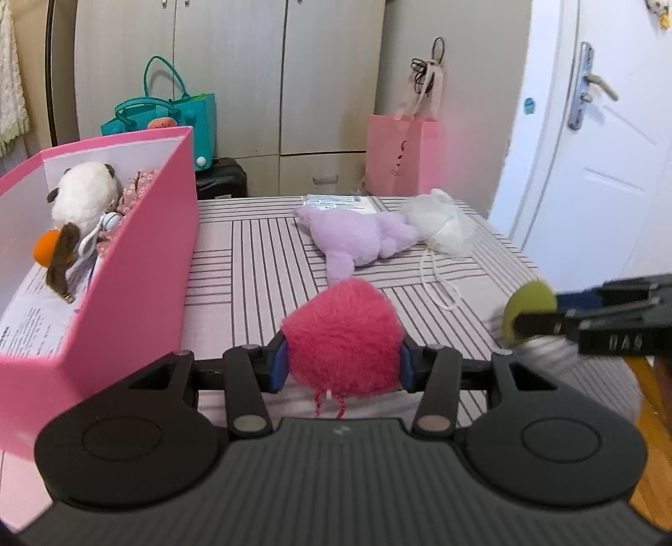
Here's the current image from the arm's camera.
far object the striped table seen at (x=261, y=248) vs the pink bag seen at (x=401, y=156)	pink bag
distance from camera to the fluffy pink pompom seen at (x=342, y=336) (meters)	0.130
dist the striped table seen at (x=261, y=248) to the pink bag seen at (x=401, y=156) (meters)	0.651
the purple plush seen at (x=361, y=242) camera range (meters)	0.275
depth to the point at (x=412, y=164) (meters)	0.744
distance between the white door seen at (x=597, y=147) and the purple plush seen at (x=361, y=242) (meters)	0.762
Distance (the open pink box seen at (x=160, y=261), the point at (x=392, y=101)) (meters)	1.013
